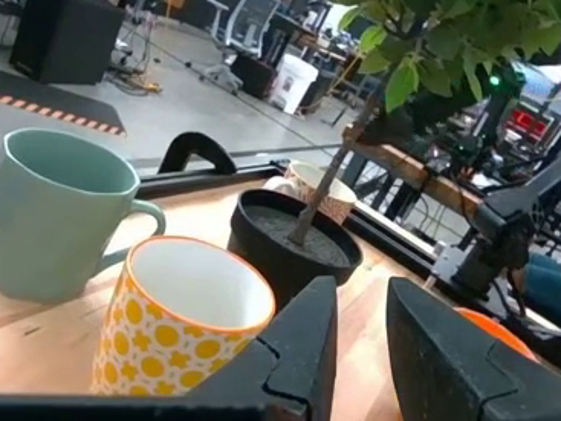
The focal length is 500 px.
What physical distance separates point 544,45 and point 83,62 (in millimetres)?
3519

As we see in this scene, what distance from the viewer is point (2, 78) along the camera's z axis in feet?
9.866

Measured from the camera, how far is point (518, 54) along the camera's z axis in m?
0.327

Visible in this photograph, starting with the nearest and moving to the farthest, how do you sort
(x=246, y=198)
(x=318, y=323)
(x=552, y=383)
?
(x=552, y=383), (x=318, y=323), (x=246, y=198)

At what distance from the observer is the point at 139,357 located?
25.1 cm

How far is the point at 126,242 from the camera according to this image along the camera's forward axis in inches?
18.33

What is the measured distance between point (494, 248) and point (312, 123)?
4644 mm

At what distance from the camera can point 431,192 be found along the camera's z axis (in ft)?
5.533

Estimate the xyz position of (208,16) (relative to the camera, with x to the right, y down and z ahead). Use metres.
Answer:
(-0.700, -1.923, 4.982)

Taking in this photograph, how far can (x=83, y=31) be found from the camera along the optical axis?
128.48 inches

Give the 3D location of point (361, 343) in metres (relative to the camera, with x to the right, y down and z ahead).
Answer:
(0.082, 0.134, 0.493)

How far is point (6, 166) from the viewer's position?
322 mm

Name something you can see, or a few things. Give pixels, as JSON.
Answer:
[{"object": "yellow-dotted mug", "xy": [181, 316]}]

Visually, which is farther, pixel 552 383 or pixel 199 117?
pixel 199 117

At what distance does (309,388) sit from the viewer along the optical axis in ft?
0.199

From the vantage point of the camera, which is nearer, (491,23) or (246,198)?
(491,23)

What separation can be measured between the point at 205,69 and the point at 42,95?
250.6 cm

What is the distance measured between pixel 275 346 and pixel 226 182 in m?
0.633
